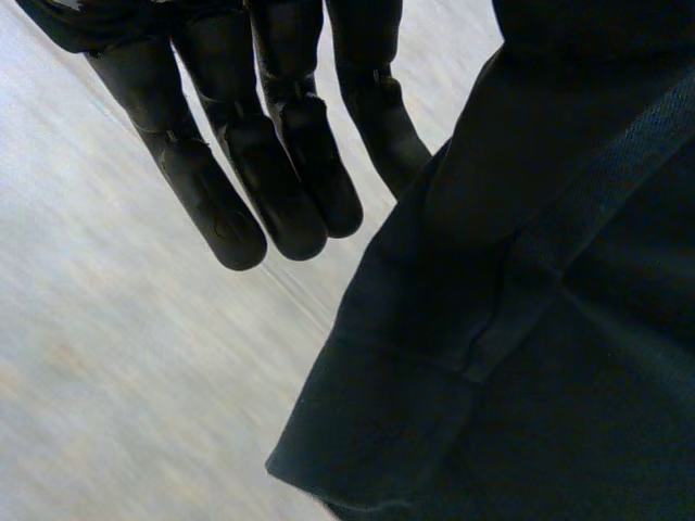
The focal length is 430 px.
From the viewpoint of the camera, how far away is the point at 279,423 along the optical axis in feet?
1.839

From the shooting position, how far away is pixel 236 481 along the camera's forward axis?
0.527 m

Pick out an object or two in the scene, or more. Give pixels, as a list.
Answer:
- cloth (521, 326)
